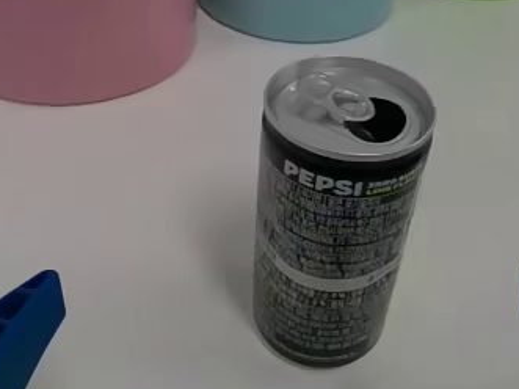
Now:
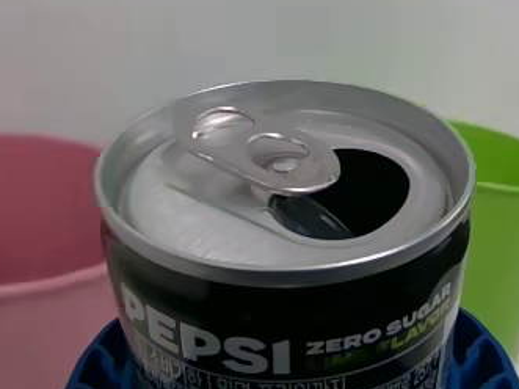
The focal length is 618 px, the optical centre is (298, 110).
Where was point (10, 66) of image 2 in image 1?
out of view
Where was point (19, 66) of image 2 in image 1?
out of view
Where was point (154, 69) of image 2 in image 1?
out of view
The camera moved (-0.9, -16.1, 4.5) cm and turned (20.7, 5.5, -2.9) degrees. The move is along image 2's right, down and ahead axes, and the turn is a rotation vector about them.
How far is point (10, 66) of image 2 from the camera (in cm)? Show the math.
Match in image 1: out of view, so can't triangulate
Depth by eye ~ 36.1 cm
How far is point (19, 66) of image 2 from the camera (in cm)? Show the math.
Match in image 1: out of view, so can't triangulate
Depth by eye ~ 36.4 cm
